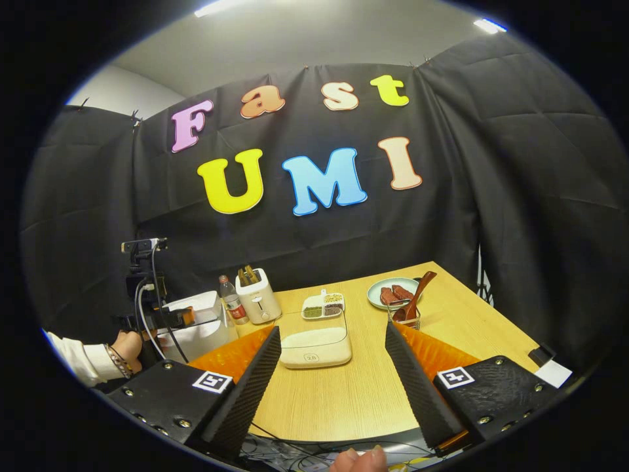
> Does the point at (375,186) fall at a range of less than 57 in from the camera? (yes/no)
Yes.
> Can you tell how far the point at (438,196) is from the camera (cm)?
87.7 cm.
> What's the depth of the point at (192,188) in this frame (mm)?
840 mm.
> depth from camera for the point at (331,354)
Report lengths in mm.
437 mm.
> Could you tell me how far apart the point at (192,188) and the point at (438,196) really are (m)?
1.174 m.
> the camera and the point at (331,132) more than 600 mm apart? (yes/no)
Yes.
